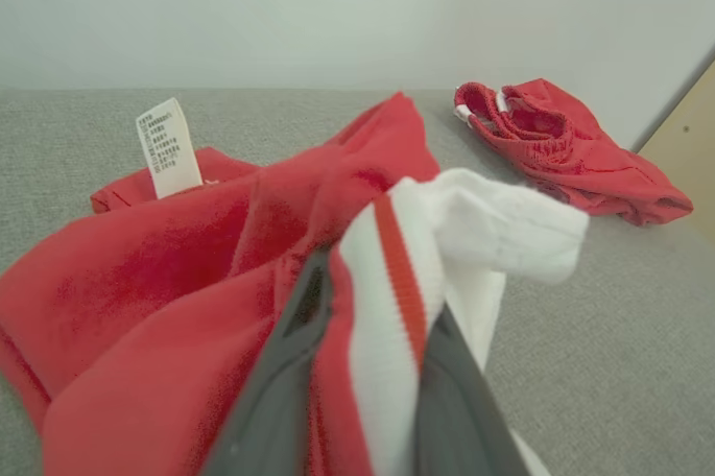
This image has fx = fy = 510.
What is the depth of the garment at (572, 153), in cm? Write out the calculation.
True span ≈ 16.9 cm
Opposite edges: (495, 91), (658, 222)
Apparent span = √((658 − 495)² + (222 − 91)²) = 209 px
Distance = focal length × true span ÷ apparent span = 510 × 16.9 ÷ 209 = 41.2 cm
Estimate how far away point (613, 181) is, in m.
0.375
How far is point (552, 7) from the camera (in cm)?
71.7
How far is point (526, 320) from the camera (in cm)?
26.7
